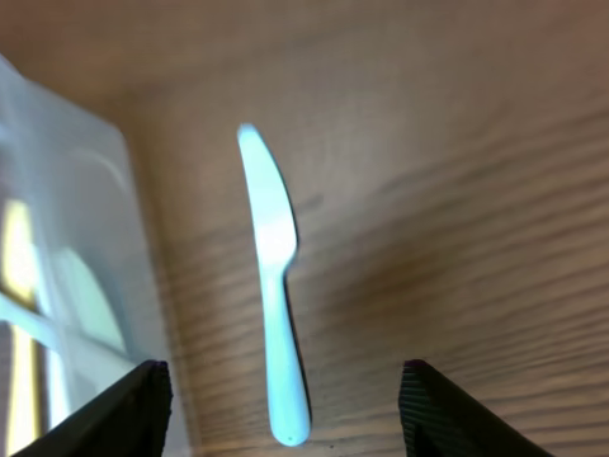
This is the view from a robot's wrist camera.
(1) How far from the camera would you say the surface at 572,154 is? I need it in mm. Roughly is fine. Spell it out.
Solution: two hundred eight millimetres
(2) I need the actual distance from the surface at 156,189 to the surface at 572,154, not the on-screen one. I need it in mm. Roughly is fine. Spell it out.
Solution: two hundred twenty millimetres
(3) At what distance from the camera does the surface at 239,90 appear? I need it in mm. Roughly is fine. Spell it out.
Solution: two hundred twenty-nine millimetres
(4) Estimate depth: the surface at 382,179. I need it in mm. Roughly is fine. Spell it out.
Solution: two hundred twenty millimetres
(5) Can you tell how far the surface at 206,326 is from the camera? I need it in mm. Roughly is fine. Spell it out.
Solution: two hundred thirty-five millimetres
(6) In this picture, how far from the camera is the surface at 353,419? I need it in mm. Roughly is fine. Spell it out.
Solution: two hundred twenty-five millimetres
(7) Camera-to-surface at 156,189 range? I need it in mm. Roughly is fine. Spell it out.
Solution: two hundred thirty-seven millimetres
